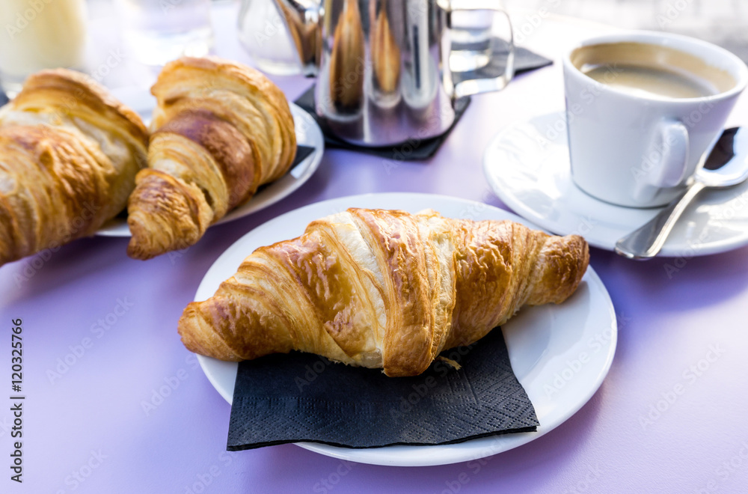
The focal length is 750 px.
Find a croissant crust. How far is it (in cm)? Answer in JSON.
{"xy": [382, 290], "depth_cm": 29.5}
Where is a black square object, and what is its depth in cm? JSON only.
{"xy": [377, 402], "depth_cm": 29.1}
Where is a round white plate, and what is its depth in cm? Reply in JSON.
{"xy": [529, 337], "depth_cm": 31.9}
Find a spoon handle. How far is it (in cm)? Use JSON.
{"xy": [656, 228], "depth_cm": 35.7}
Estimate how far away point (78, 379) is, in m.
0.323
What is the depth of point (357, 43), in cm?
41.6
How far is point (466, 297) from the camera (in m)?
0.310
